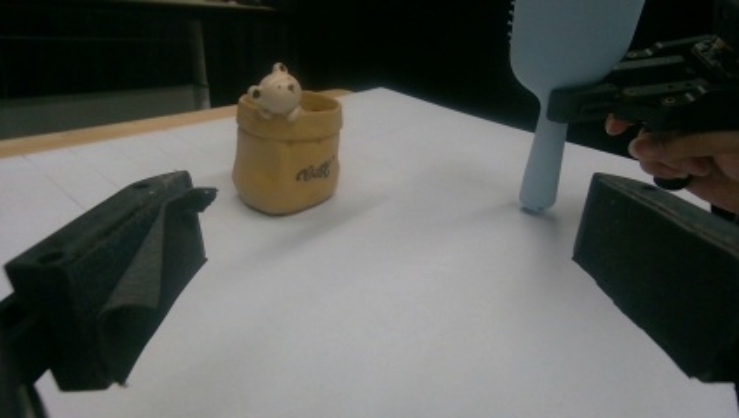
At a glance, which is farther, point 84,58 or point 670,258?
point 84,58

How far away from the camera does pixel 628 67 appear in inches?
10.39

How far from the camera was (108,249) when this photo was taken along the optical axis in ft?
0.195

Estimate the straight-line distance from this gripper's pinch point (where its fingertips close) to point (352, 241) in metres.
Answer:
0.165

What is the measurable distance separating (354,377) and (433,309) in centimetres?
6.5

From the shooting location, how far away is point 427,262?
25.9cm

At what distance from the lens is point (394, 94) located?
0.677 meters

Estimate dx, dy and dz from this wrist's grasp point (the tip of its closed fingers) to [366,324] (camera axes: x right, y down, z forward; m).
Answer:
(-0.006, 0.067, 0.096)

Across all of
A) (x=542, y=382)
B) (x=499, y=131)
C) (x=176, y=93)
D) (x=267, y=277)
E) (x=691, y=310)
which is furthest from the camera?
(x=176, y=93)

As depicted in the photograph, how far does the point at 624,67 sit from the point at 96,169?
417 mm

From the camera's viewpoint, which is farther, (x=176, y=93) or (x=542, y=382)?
(x=176, y=93)

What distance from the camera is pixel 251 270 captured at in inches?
9.01

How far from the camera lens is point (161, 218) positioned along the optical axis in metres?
0.072

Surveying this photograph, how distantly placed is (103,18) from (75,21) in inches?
3.47

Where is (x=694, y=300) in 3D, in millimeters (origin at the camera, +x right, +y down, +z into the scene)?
(54, 15, 63)

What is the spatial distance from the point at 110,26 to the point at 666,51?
5.598 ft

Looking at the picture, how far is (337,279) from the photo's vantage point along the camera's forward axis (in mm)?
232

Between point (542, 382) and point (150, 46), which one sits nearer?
point (542, 382)

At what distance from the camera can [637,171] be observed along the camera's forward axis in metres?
0.464

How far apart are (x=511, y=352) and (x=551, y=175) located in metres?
0.161

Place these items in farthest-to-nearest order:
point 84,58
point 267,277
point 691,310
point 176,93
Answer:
point 176,93 > point 84,58 > point 267,277 > point 691,310

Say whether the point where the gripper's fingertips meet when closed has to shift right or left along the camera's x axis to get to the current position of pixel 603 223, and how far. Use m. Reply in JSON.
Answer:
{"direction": "right", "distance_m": 0.046}

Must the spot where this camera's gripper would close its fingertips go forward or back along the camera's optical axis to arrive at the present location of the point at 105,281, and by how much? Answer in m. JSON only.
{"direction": "back", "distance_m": 0.049}

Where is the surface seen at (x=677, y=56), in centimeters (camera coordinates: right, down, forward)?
(21.3, -10.6, 26.0)

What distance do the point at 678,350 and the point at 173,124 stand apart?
50.7 centimetres

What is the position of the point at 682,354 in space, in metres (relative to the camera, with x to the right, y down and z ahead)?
(0.054, 0.025, 0.065)

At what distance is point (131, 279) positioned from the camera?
6.3 centimetres
